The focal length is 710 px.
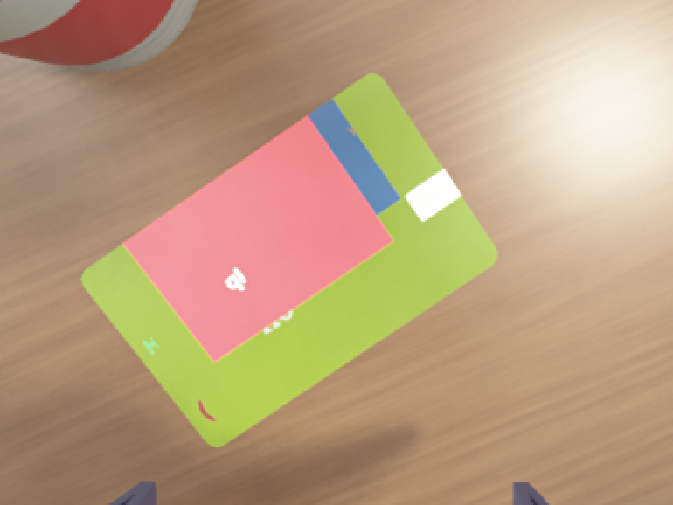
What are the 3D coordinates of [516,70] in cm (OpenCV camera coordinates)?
(4.2, -4.2, 16.1)

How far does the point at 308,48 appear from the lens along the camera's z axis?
0.163m

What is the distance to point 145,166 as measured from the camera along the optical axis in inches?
6.68

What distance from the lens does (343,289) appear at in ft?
0.561

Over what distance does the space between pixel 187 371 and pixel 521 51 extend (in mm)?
110

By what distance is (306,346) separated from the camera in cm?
17.4

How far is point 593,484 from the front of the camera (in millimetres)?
177

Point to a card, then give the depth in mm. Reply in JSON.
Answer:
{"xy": [292, 262], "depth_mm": 171}

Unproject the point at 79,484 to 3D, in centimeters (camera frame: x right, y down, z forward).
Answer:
(-6.3, 5.8, 18.4)

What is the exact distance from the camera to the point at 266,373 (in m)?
0.176

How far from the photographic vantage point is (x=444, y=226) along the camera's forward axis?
16.7 centimetres

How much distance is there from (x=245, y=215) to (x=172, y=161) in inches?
0.82

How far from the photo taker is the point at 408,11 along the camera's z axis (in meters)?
0.160
